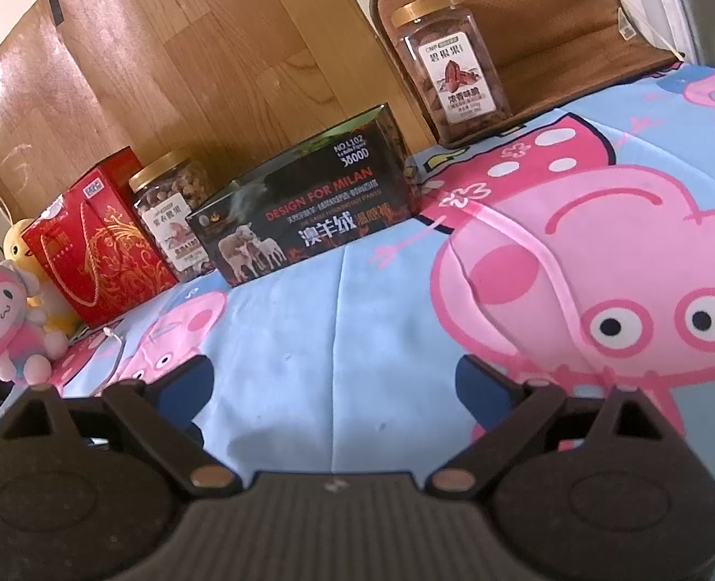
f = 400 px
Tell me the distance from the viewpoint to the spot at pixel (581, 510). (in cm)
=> Roughly 4.5 centimetres
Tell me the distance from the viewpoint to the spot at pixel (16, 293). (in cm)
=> Roughly 45.1 centimetres
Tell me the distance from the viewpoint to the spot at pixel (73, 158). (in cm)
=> Roughly 54.2 centimetres
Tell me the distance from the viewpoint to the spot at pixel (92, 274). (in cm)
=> Roughly 49.9 centimetres
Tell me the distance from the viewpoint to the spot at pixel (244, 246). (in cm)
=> Roughly 36.3 centimetres
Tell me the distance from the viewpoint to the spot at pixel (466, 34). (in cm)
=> Roughly 36.7 centimetres
